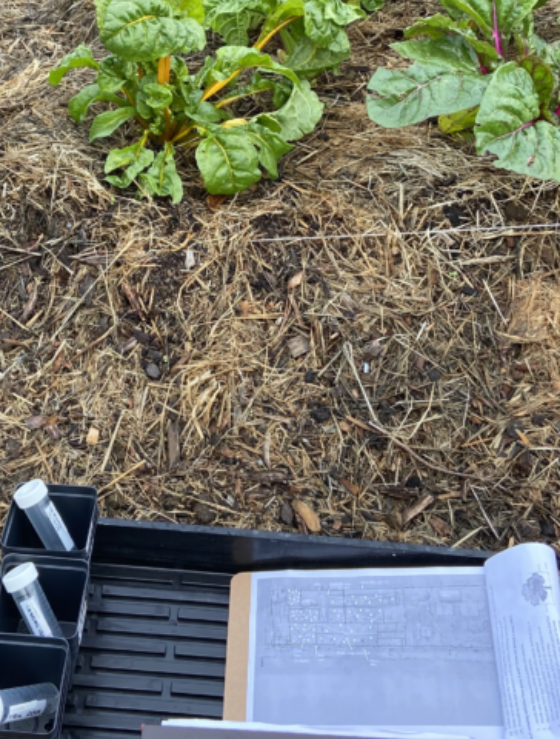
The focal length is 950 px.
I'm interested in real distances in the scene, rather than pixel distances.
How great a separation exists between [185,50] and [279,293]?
23.6 inches

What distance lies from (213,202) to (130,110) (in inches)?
12.8

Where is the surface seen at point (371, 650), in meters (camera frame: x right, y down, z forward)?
(0.15, 0.48, 1.79)

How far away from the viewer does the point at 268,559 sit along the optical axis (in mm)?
1951

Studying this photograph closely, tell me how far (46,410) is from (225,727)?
893mm

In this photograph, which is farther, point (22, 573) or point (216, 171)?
point (216, 171)

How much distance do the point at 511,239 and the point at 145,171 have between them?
0.88 m

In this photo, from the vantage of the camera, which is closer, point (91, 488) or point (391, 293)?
point (91, 488)

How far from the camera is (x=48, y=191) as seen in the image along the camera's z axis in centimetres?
228

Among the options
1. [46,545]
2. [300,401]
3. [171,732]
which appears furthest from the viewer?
[300,401]

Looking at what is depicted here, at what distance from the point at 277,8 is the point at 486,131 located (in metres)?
0.65

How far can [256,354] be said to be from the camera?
2.16 meters

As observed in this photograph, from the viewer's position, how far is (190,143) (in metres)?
2.38

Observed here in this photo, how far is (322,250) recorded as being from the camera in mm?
2254

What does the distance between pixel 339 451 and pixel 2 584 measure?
0.77 meters

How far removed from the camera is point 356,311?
2.20 meters

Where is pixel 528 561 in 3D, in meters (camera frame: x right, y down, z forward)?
(0.40, 0.30, 1.68)

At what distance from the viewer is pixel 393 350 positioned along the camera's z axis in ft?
7.16

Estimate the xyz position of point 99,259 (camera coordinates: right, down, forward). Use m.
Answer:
(-0.43, -0.26, 2.23)

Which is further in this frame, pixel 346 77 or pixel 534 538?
pixel 346 77

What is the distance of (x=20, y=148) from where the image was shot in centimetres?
233

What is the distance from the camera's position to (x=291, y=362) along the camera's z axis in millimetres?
2164

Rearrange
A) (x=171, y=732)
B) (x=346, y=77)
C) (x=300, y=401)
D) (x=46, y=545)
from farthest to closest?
(x=346, y=77) → (x=300, y=401) → (x=46, y=545) → (x=171, y=732)
